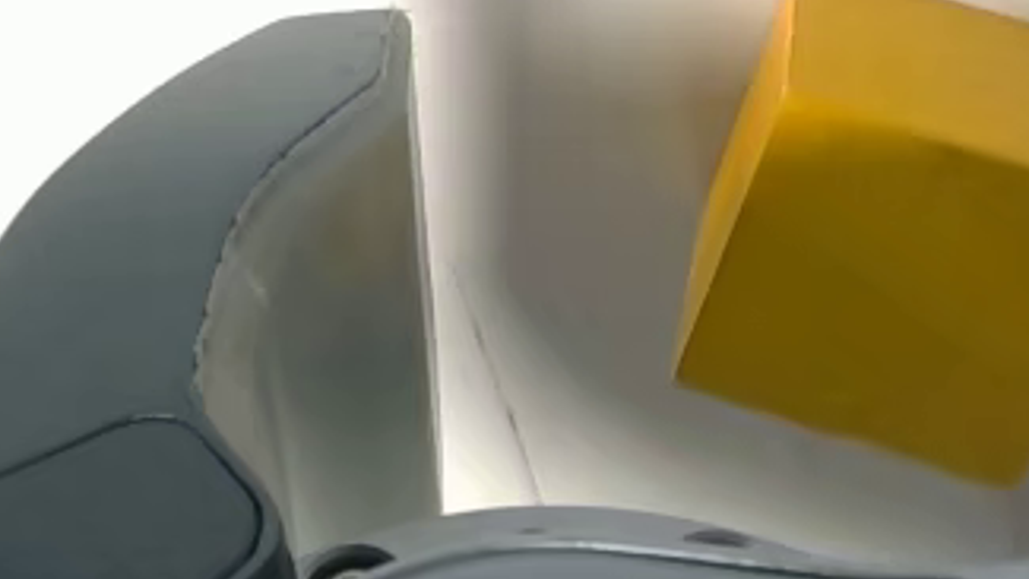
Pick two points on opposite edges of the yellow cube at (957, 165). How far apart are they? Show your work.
True size ≈ 5.4 cm
Endpoints: (867, 438), (1007, 18)
Size in the image = √((1007 − 867)² + (438 − 18)²) = 443 px
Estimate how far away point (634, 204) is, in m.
0.182
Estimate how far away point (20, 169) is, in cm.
21.5
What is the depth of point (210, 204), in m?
0.091
